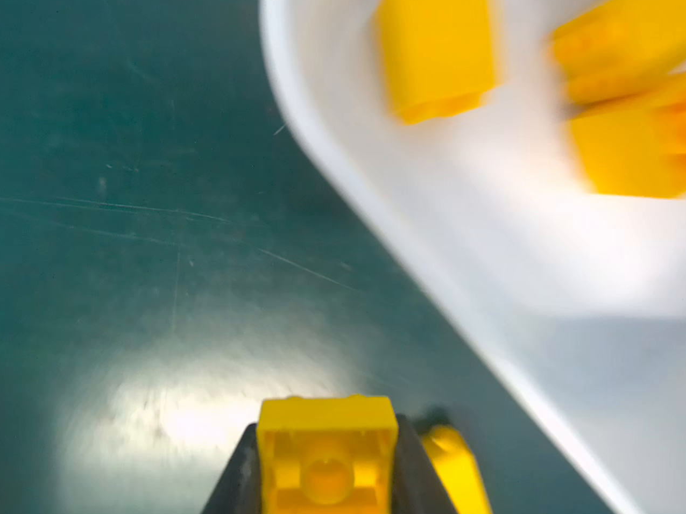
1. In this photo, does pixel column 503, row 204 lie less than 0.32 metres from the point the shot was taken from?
yes
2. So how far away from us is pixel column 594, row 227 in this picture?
roughly 17.3 centimetres
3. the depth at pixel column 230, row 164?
roughly 14.7 centimetres
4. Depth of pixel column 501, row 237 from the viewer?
roughly 16.7 centimetres
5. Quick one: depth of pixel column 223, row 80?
roughly 14.0 centimetres
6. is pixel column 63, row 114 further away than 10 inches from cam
no
